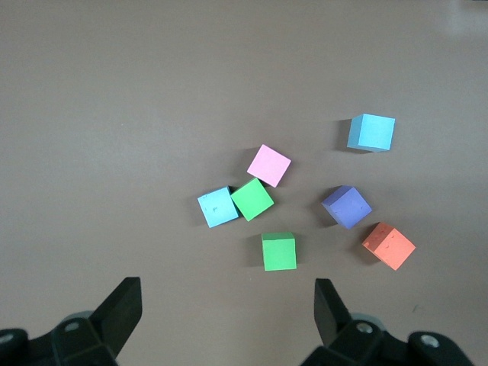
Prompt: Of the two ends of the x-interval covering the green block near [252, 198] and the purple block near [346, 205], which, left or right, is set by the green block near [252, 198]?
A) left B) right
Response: A

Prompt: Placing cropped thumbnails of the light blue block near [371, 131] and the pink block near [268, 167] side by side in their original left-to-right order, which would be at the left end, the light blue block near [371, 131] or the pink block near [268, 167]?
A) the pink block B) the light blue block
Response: A

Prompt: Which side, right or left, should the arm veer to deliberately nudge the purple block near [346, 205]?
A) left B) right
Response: B

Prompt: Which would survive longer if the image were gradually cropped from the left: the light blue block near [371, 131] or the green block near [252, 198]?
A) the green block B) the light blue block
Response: B

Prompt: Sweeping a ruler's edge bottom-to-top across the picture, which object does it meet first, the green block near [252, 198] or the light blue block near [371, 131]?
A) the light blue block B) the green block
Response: B

